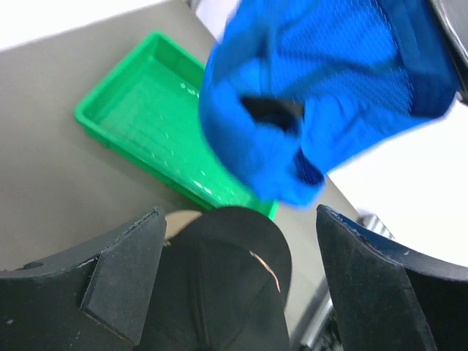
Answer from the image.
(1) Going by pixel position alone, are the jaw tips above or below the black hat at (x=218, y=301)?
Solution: above
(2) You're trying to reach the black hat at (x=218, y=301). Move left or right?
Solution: left
